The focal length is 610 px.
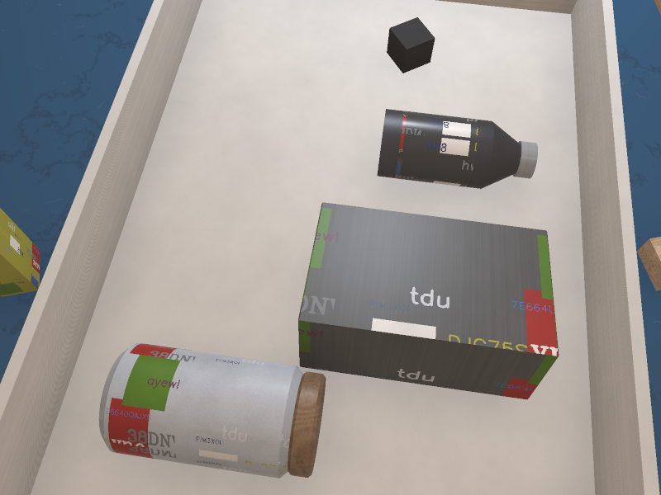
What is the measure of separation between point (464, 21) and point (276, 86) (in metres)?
0.210

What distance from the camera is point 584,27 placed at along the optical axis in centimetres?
57.6

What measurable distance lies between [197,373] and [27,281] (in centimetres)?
18.3

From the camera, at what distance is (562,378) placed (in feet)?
1.484

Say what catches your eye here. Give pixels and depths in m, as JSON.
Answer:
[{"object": "block", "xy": [410, 44], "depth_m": 0.565}, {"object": "jar", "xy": [212, 411], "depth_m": 0.370}, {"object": "box", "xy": [429, 301], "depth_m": 0.396}, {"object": "bottle", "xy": [451, 150], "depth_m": 0.485}]

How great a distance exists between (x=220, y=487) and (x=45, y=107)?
38.9cm

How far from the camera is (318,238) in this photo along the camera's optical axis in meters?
0.425

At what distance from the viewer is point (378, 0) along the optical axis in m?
0.637

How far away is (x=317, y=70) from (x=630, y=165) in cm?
30.3

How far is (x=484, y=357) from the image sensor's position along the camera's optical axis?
38.9 cm

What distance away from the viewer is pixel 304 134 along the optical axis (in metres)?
0.556

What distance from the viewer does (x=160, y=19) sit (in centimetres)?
53.2

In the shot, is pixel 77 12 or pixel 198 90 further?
pixel 77 12

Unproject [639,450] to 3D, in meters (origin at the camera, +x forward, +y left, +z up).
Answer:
(0.362, -0.184, -0.122)

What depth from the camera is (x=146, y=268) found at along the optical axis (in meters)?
0.493

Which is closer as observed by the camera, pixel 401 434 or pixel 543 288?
pixel 543 288

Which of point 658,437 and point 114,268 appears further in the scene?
point 114,268

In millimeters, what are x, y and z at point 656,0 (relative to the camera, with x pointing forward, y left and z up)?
(1668, -898, 682)
